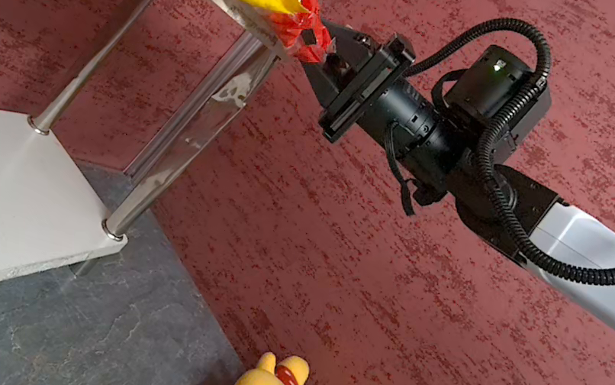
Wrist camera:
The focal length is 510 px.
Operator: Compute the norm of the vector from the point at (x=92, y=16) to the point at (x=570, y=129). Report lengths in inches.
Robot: 24.5 in
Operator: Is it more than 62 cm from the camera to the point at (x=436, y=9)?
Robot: yep
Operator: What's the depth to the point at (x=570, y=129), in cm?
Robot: 72.1 cm
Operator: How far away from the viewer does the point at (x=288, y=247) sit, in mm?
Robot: 824 mm
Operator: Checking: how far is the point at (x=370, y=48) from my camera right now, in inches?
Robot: 18.1 in
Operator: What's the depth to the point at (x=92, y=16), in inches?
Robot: 24.1 in
